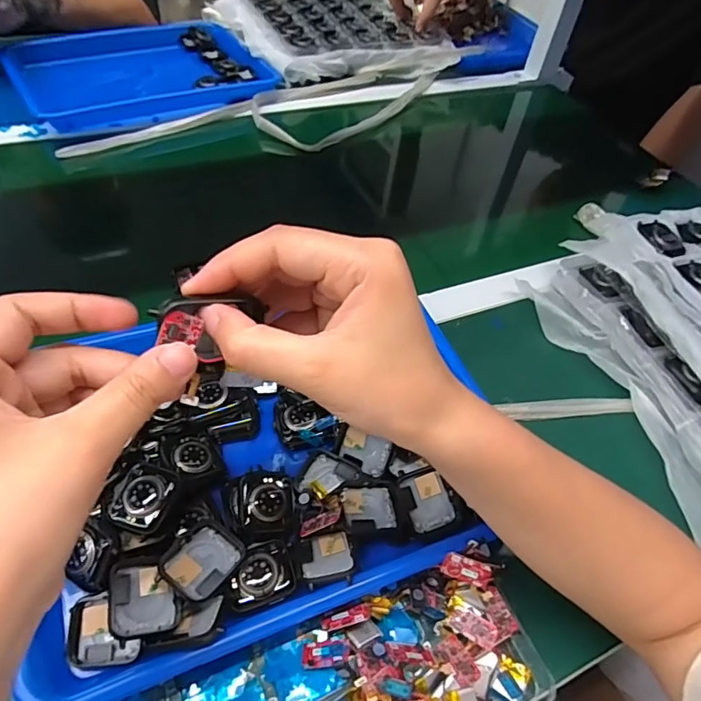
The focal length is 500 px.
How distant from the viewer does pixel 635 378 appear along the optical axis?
43.0 cm

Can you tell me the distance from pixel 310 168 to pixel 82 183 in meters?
1.200

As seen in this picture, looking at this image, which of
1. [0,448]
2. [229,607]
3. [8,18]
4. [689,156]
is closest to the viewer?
[0,448]

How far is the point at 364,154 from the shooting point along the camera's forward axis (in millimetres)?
1993

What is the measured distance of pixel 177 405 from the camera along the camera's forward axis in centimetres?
34.6

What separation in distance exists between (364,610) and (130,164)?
61.0 cm

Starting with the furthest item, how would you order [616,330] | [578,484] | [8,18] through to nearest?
[8,18]
[616,330]
[578,484]

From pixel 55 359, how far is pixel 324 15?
0.864 metres

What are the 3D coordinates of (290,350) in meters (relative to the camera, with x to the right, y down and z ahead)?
(-0.023, 0.001, 0.191)

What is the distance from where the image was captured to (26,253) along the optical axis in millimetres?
1044

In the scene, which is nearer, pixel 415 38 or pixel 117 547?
pixel 117 547

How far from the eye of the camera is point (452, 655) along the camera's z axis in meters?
0.280

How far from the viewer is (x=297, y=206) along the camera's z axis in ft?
6.955

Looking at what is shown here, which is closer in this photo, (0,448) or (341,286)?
(0,448)

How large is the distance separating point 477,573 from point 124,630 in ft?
0.657

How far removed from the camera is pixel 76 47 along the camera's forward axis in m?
0.774

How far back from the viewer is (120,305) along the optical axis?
0.197 meters

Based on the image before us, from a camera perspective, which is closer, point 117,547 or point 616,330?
point 117,547

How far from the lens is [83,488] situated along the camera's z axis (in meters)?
0.154

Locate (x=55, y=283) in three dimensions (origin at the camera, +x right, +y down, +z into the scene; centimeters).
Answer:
(-62.1, -13.8, 107.8)

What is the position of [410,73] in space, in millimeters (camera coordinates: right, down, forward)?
(96, -435, 819)

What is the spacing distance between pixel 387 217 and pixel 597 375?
1.729 meters
